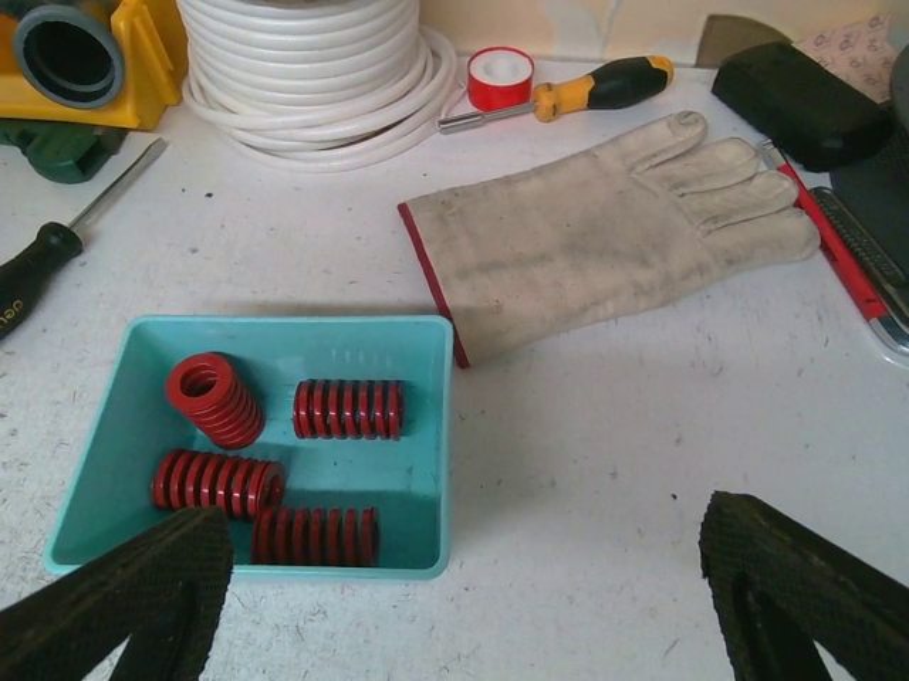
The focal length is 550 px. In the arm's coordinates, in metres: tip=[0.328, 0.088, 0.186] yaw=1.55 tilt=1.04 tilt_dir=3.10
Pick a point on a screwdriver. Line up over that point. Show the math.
Screwdriver: pixel (54, 247)
Spot straight below the gripper: (452, 627)
Gap right in the picture ~ -0.247 m
Gap up in the picture ~ 0.206 m
Picture right, in the arm's axes = (cos(yaw), sin(yaw)) = (cos(1.55), sin(1.55)) = (0.021, 1.000)
Picture up, in the arm's axes = (-sin(yaw), cos(yaw)) = (-1.000, 0.021)
Move = gap right * picture right + gap up * picture up = -0.247 * (0.021, 1.000) + 0.206 * (-1.000, 0.021) = (-0.211, -0.243) m
Target = tip + move = (0.328, 0.088) + (-0.211, -0.243) = (0.117, -0.155) m
Length of the move = sqrt((-0.211)**2 + (-0.243)**2) = 0.322 m
Lined up before the move (within 0.02 m)? 0.322 >= 0.02, so no
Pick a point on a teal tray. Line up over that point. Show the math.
Teal tray: pixel (399, 478)
Spot straight below the gripper: (452, 627)
Gap right in the picture ~ -0.026 m
Gap up in the picture ~ 0.066 m
Picture right, in the arm's axes = (cos(yaw), sin(yaw)) = (cos(1.55), sin(1.55)) = (0.021, 1.000)
Picture up, in the arm's axes = (-sin(yaw), cos(yaw)) = (-1.000, 0.021)
Move = gap right * picture right + gap up * picture up = -0.026 * (0.021, 1.000) + 0.066 * (-1.000, 0.021) = (-0.067, -0.025) m
Target = tip + move = (0.328, 0.088) + (-0.067, -0.025) = (0.261, 0.063) m
Length of the move = sqrt((-0.067)**2 + (-0.025)**2) = 0.072 m
Lined up before the move (within 0.02 m)? 0.072 >= 0.02, so no
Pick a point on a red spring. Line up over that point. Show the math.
Red spring: pixel (206, 390)
Spot straight below the gripper: (452, 627)
Gap right in the picture ~ -0.117 m
Gap up in the picture ~ 0.097 m
Picture right, in the arm's axes = (cos(yaw), sin(yaw)) = (cos(1.55), sin(1.55)) = (0.021, 1.000)
Picture up, in the arm's axes = (-sin(yaw), cos(yaw)) = (-1.000, 0.021)
Move = gap right * picture right + gap up * picture up = -0.117 * (0.021, 1.000) + 0.097 * (-1.000, 0.021) = (-0.099, -0.115) m
Target = tip + move = (0.328, 0.088) + (-0.099, -0.115) = (0.229, -0.027) m
Length of the move = sqrt((-0.099)**2 + (-0.115)**2) = 0.152 m
Lined up before the move (within 0.02 m)? 0.152 >= 0.02, so no
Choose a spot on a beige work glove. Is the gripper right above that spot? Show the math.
Beige work glove: pixel (614, 230)
Spot straight below the gripper: (452, 627)
Gap right in the picture ~ 0.098 m
Gap up in the picture ~ 0.212 m
Picture right, in the arm's axes = (cos(yaw), sin(yaw)) = (cos(1.55), sin(1.55)) = (0.021, 1.000)
Picture up, in the arm's axes = (-sin(yaw), cos(yaw)) = (-1.000, 0.021)
Move = gap right * picture right + gap up * picture up = 0.098 * (0.021, 1.000) + 0.212 * (-1.000, 0.021) = (-0.210, 0.102) m
Target = tip + move = (0.328, 0.088) + (-0.210, 0.102) = (0.118, 0.190) m
Length of the move = sqrt((-0.210)**2 + 0.102**2) = 0.233 m
Lined up (within 0.02 m)? 0.233 >= 0.02, so no
